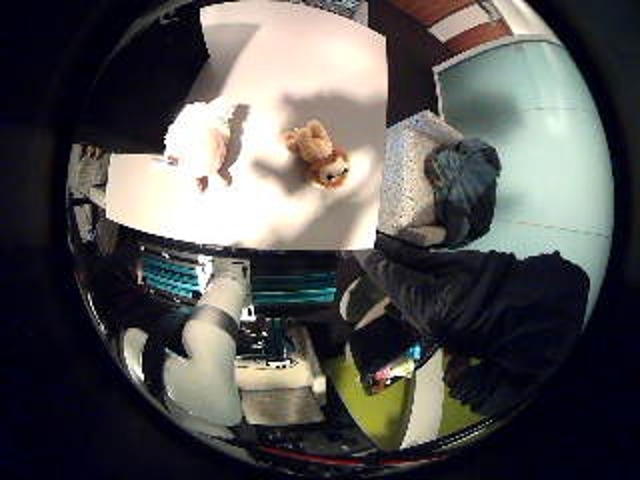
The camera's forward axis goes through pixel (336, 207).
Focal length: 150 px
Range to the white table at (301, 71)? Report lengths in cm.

Approximately 28.5 cm

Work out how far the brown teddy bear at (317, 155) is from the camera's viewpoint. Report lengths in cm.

Approximately 26.4 cm

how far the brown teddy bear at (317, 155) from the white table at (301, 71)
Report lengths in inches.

Approximately 9.7 in

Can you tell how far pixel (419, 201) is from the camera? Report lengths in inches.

Approximately 35.8 in

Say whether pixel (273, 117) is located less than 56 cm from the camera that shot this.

Yes

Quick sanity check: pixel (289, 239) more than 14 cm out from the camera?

Yes

